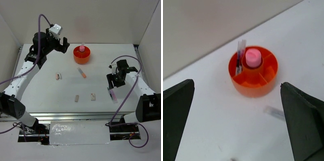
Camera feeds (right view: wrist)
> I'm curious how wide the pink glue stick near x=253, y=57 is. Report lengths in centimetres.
4.4
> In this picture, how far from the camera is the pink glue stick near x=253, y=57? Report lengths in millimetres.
422
